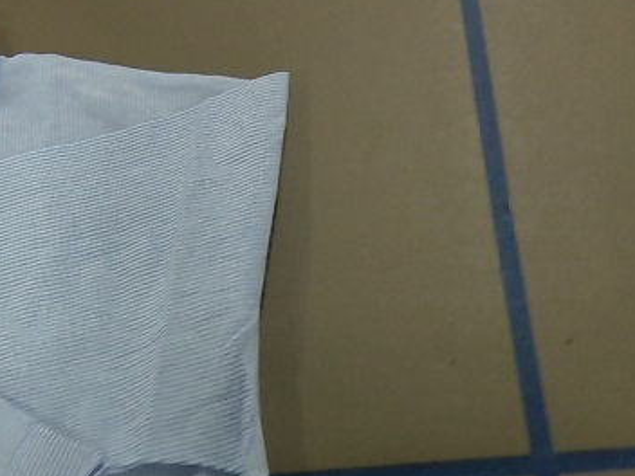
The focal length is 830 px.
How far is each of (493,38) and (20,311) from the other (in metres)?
0.296

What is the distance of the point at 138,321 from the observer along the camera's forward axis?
0.423 metres

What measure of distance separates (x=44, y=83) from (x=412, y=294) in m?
0.254

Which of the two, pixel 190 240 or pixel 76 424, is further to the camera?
pixel 190 240

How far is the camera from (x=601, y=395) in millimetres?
382

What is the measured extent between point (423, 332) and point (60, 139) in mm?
236

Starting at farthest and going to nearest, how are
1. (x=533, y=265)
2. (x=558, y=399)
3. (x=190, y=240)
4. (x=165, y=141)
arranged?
(x=165, y=141) > (x=190, y=240) > (x=533, y=265) > (x=558, y=399)

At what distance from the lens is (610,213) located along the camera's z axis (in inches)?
16.55

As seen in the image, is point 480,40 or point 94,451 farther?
point 480,40

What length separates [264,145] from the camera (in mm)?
459

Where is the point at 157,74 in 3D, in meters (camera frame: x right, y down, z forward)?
(-0.094, -0.095, 0.493)

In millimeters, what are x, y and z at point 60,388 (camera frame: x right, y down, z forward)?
(-130, 76, 412)

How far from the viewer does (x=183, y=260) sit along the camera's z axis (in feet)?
1.426

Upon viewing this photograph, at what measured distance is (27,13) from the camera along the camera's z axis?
526 millimetres

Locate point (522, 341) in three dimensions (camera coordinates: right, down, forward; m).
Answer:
(0.097, 0.049, 0.397)

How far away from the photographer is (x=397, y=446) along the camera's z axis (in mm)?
382

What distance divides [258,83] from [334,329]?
0.151 m

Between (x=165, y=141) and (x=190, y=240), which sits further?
(x=165, y=141)

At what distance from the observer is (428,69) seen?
0.470 m

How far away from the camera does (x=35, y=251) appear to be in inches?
17.67

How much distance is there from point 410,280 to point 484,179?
0.067 metres

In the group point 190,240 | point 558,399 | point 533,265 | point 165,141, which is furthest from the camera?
point 165,141

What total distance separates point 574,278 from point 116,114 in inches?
10.51
